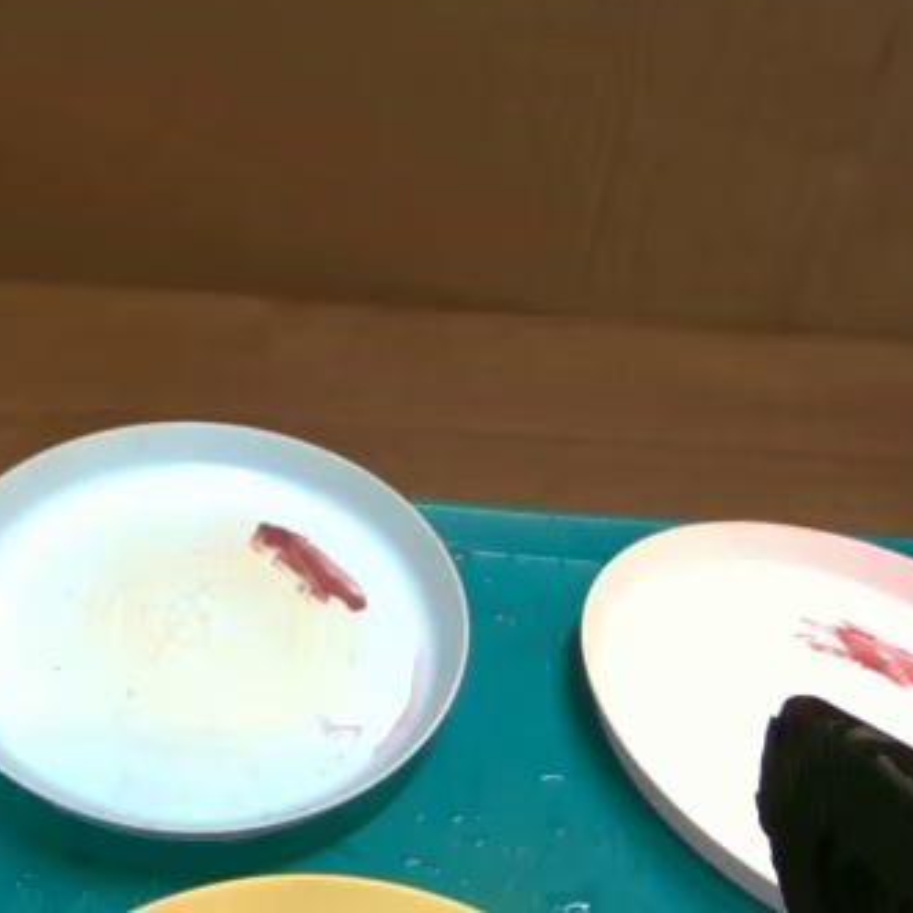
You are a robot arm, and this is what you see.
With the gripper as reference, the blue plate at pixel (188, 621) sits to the left.
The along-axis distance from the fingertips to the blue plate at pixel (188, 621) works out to 18.5 centimetres.
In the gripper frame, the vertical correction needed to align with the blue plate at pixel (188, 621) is 13.4 centimetres down.
